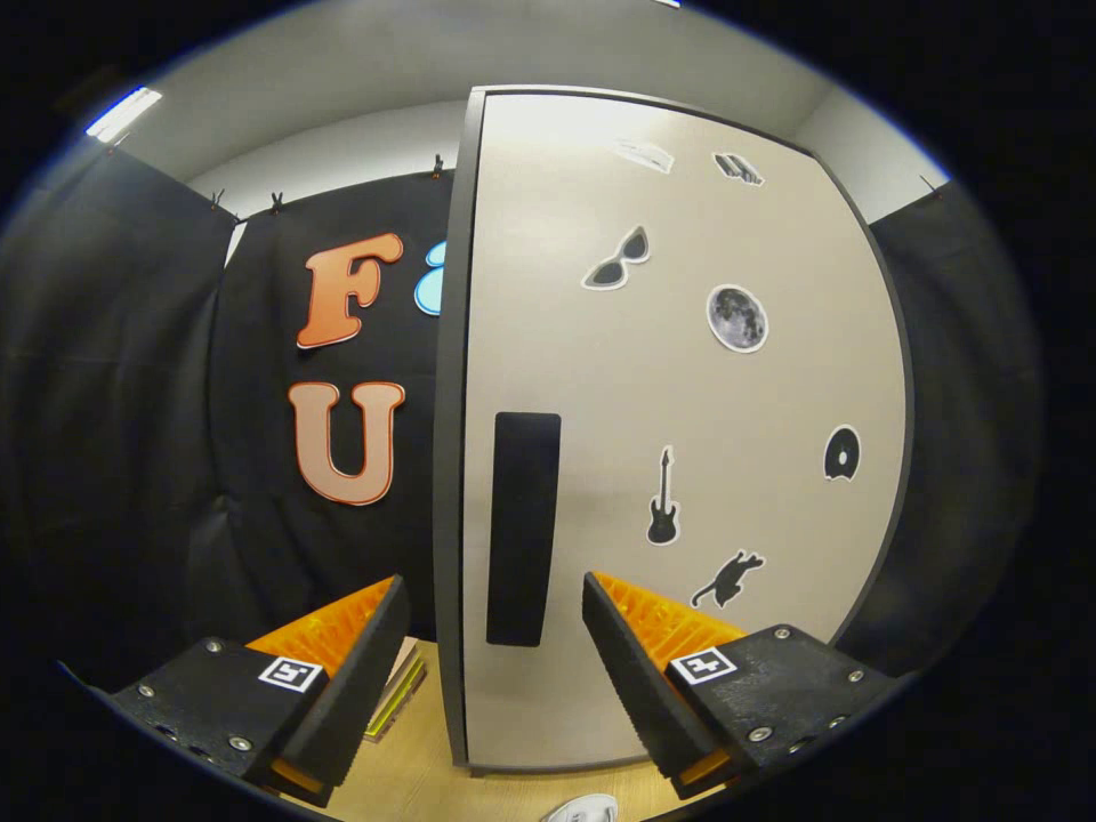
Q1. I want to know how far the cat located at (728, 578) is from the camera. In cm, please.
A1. 18.6 cm

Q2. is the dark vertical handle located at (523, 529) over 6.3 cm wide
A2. no

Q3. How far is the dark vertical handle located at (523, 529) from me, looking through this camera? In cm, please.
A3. 17.0 cm

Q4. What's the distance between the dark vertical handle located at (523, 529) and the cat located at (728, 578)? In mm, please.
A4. 148 mm

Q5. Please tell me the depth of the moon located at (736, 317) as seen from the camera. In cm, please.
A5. 18.2 cm

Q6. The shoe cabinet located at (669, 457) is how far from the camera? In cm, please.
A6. 18.8 cm

